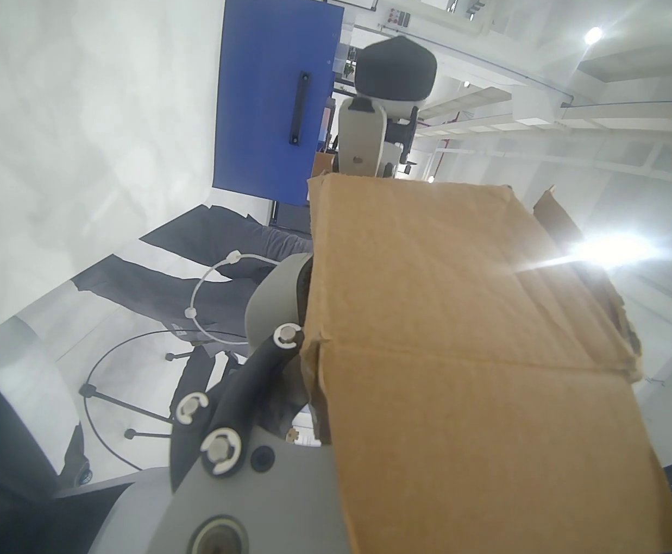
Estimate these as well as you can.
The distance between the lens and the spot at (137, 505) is 29.9 cm.
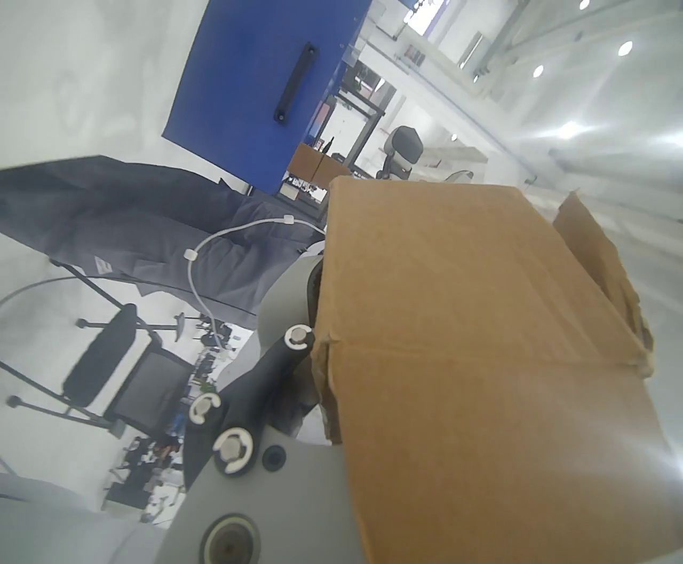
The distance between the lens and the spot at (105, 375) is 116.9 cm.
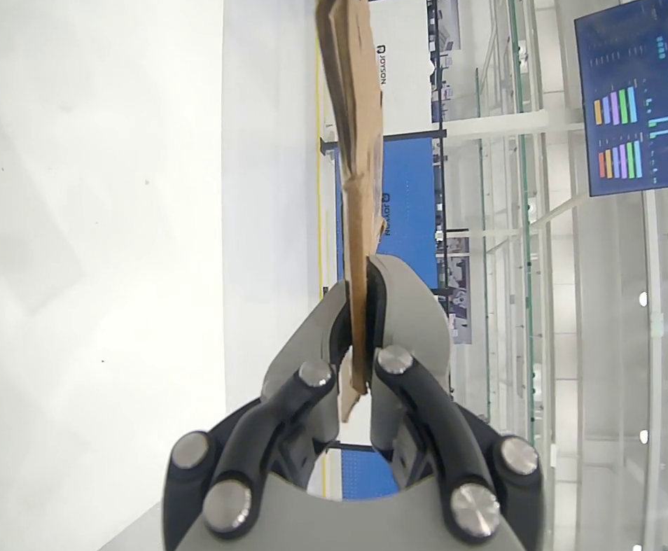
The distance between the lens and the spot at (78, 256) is 40.4 cm.
